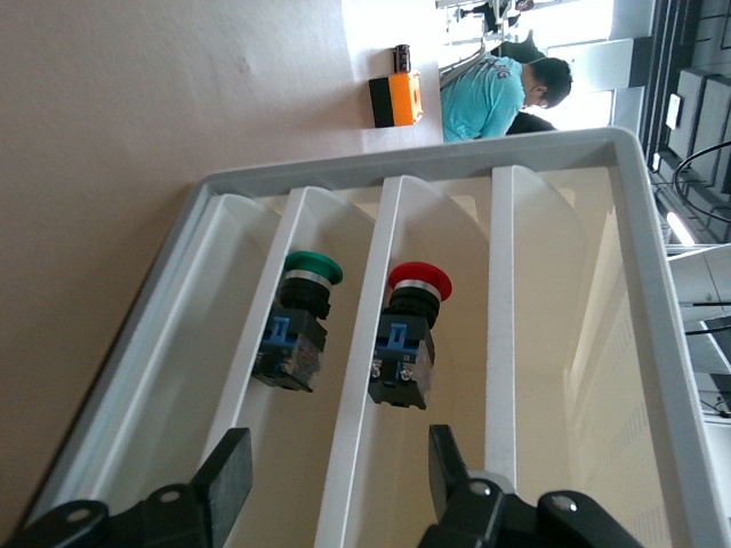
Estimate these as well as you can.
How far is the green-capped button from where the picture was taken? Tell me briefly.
Along the camera's viewing axis, the green-capped button is 24.3 centimetres out.
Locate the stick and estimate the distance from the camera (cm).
I can't answer that: there isn't a stick in the photo.
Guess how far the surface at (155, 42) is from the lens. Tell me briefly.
The distance from the camera to the surface at (155, 42) is 28.6 centimetres.
